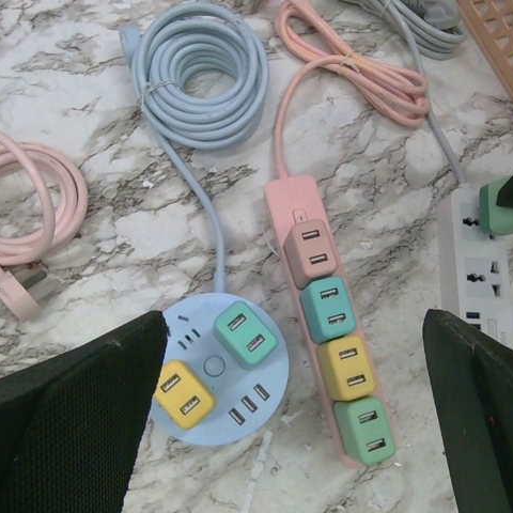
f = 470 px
jaw tips to the green plug seen at 503,221 forward along the approach axis: 16.9 centimeters
measured fingertip distance to the pink power strip: 23.6 centimeters
the green plug seen at 503,221 side relative to gripper (left/right): right
